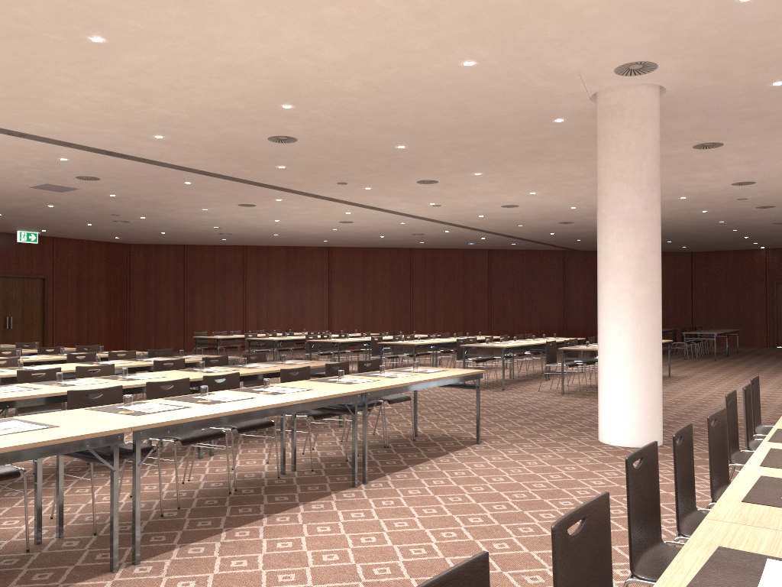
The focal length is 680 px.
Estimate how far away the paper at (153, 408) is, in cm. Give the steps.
Endpoints: (122, 407), (185, 407)
Actual size: about 44.5 cm
Size in the image = 185 - 122 = 63 px
Depth = focal length * actual size / size in the image = 680 * 44.5 / 63 = 480.3 cm
